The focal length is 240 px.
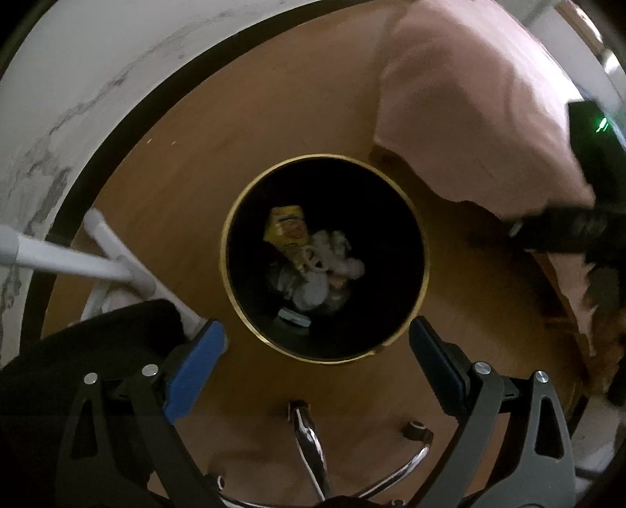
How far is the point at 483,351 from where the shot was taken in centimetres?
37.4

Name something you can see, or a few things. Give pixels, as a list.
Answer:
- yellow printed carton (286,231)
- black skirting (128,135)
- brown wooden floor (164,187)
- pink draped cloth (468,101)
